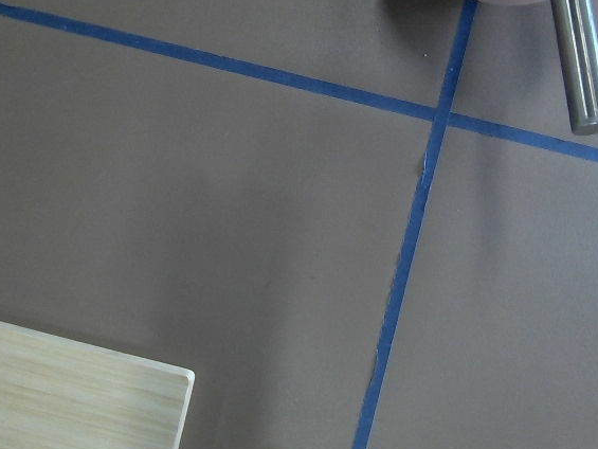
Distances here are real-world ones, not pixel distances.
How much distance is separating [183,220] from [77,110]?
0.115m

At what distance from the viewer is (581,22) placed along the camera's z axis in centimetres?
25.2

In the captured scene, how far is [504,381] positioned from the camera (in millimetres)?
357

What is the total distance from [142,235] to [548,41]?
13.24 inches

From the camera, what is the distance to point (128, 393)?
356 mm

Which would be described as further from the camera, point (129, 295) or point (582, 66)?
point (129, 295)

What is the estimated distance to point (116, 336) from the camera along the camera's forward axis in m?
0.366

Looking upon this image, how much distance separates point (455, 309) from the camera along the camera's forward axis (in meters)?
0.358

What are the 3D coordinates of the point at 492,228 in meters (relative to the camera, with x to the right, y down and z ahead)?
(0.143, 0.003, 0.358)

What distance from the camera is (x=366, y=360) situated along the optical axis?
36.0 centimetres

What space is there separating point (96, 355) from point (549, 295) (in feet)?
1.090

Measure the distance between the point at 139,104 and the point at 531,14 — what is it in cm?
30.2

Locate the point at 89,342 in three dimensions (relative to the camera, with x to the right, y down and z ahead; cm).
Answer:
(-15.4, 8.7, 36.7)

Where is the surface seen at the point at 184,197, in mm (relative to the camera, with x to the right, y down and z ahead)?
(-85, -20, 366)

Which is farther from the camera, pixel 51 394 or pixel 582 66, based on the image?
pixel 51 394

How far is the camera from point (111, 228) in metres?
0.368

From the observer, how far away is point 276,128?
14.36 inches

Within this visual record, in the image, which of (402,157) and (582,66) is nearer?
(582,66)

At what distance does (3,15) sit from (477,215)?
0.387 metres

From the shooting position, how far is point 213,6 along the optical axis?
0.367m

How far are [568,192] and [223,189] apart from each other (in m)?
0.256
